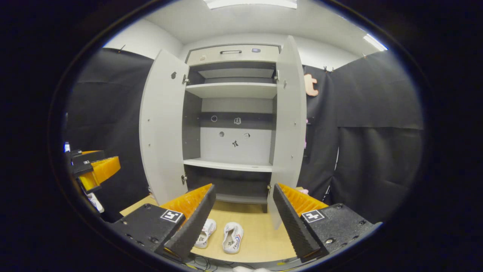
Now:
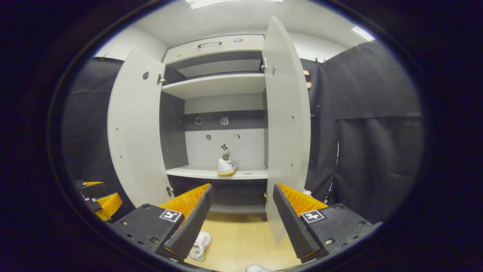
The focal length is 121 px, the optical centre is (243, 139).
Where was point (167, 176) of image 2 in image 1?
[184, 165]
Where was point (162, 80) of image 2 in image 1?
[186, 80]
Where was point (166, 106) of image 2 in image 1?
[187, 103]
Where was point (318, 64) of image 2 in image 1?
[326, 72]
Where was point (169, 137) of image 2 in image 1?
[188, 131]
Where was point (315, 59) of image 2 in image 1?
[324, 68]
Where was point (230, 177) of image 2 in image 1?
[239, 169]
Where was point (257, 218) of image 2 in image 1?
[258, 210]
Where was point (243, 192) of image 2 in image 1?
[248, 185]
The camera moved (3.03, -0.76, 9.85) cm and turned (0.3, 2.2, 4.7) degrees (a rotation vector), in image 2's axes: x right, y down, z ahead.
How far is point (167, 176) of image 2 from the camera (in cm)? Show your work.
Match in image 1: (184, 165)
Lens distortion: too large to triangulate
Depth by eye ≈ 46.4 cm
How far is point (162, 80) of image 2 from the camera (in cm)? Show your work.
Match in image 1: (186, 80)
Lens distortion: too large to triangulate
Depth by eye ≈ 40.6 cm
